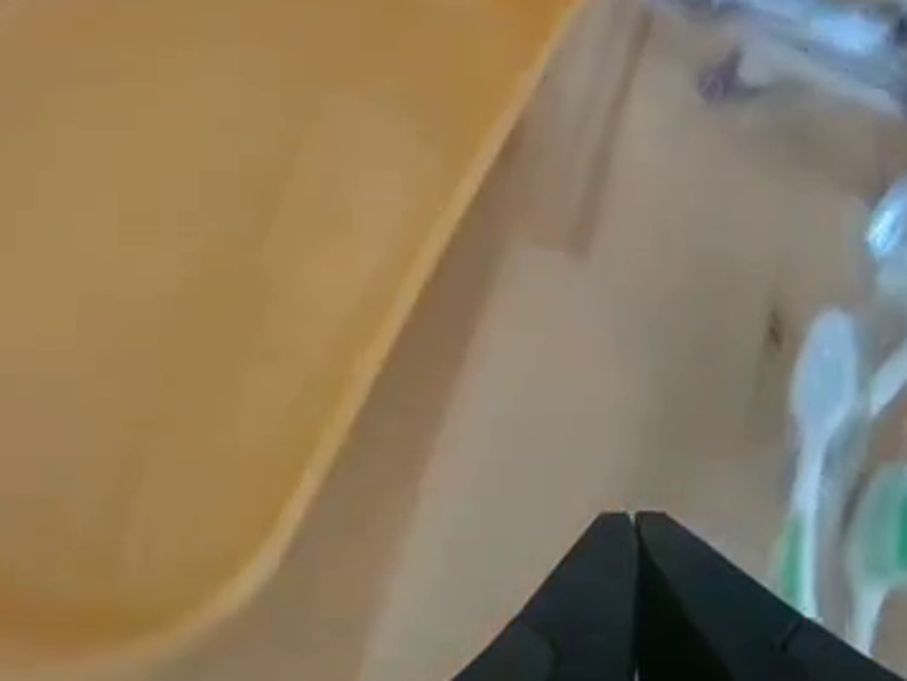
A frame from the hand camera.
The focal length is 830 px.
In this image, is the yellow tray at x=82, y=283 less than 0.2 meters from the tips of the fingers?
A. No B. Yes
B
